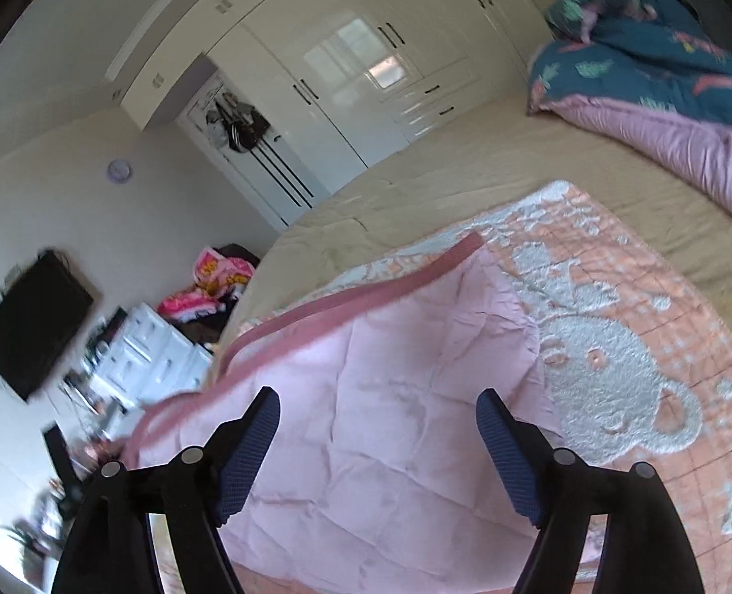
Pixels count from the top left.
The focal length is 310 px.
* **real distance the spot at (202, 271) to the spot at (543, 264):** 93.4 inches
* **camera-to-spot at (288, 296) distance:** 36.7 inches
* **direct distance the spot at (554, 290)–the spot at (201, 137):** 142.7 inches
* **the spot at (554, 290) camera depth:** 14.0 inches
